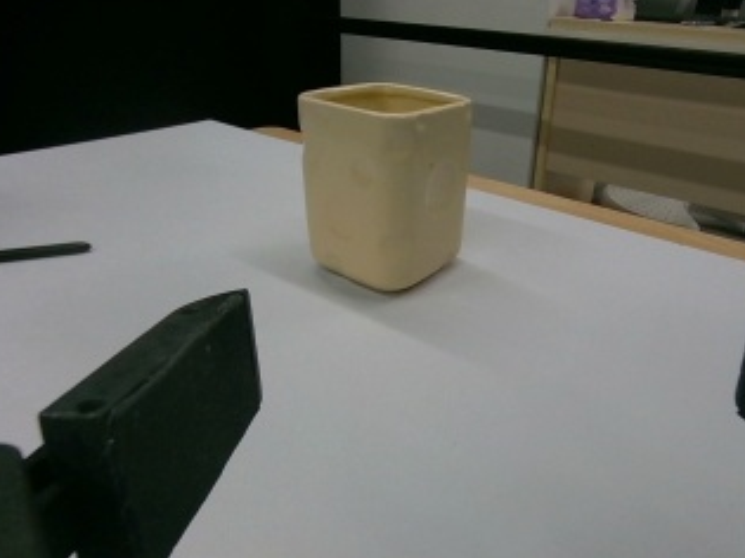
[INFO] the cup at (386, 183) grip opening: 9.5 cm
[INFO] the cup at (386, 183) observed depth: 27.3 cm
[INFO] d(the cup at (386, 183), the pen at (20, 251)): 25.4 cm
